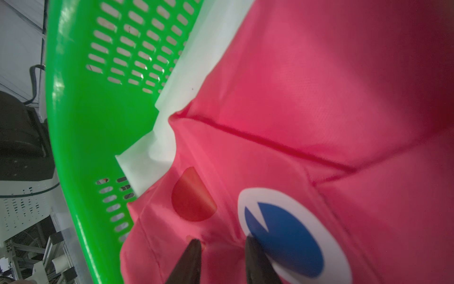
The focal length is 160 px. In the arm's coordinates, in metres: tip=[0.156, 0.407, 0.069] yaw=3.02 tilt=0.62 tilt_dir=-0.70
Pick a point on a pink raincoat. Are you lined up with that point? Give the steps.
Pink raincoat: at (319, 98)
Where the gripper would land if lowered vertically: (236, 227)
Gap right in the picture ≈ 0.043 m
Gap up in the picture ≈ 0.073 m
Picture right, in the arm's axes = (cos(yaw), sin(yaw)) = (cos(3.02), sin(3.02)) = (-0.993, 0.121)
Picture up, in the arm's axes = (-sin(yaw), cos(yaw)) = (-0.121, -0.993)
Move = gap right * picture right + gap up * picture up = 0.043 * (-0.993, 0.121) + 0.073 * (-0.121, -0.993) = (-0.052, -0.067) m
New position = tip + move = (0.156, 0.407) + (-0.052, -0.067) = (0.104, 0.340) m
Distance to move = sqrt((-0.052)^2 + (-0.067)^2) = 0.085 m
Lined up (within 0.02 m)? 0.085 >= 0.02, so no
